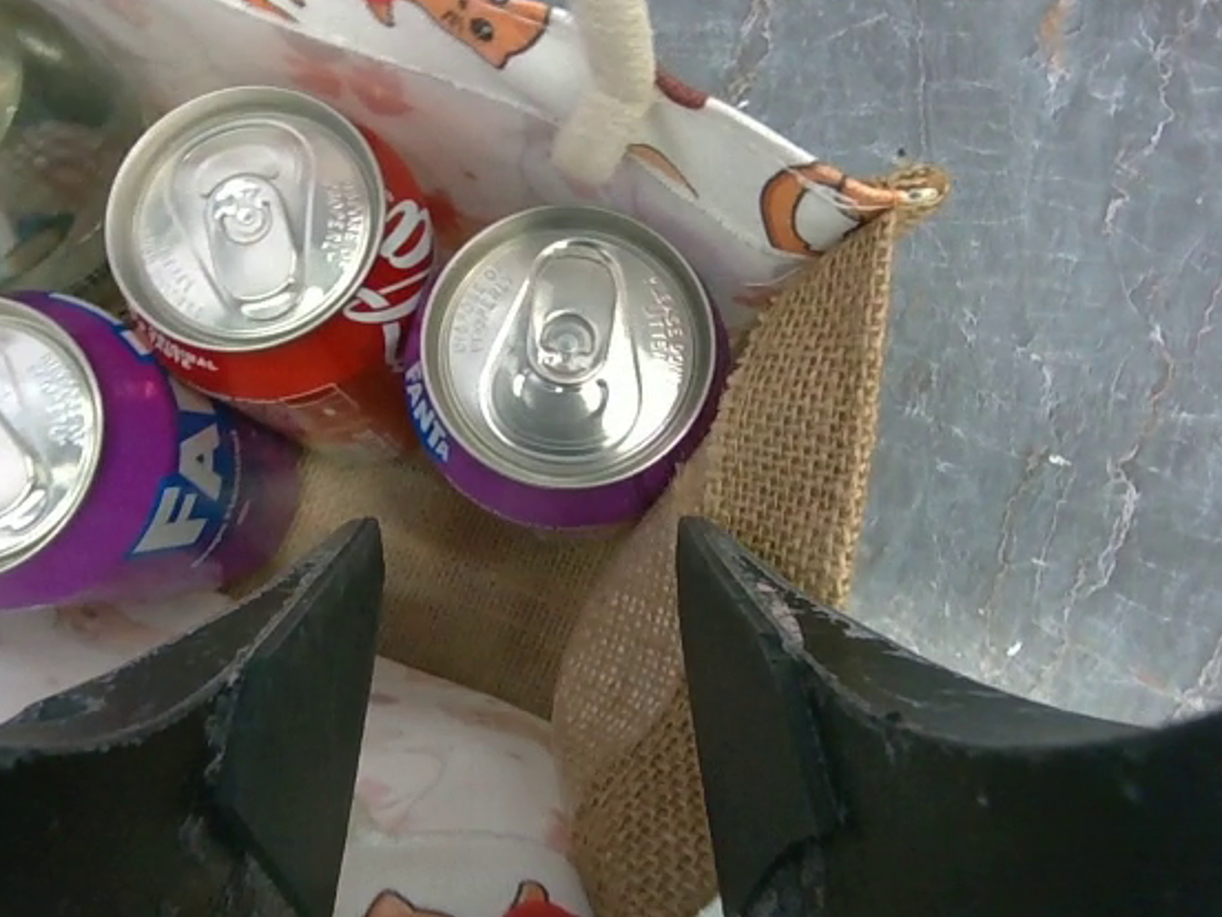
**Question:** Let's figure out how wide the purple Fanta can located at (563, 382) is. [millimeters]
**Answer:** About 56mm, judging by the image.

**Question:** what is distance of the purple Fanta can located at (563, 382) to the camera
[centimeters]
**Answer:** I'd say 15.7cm.

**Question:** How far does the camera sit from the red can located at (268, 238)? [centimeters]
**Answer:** Approximately 16.3cm.

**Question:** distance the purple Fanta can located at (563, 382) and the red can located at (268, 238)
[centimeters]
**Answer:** 6.2cm or so.

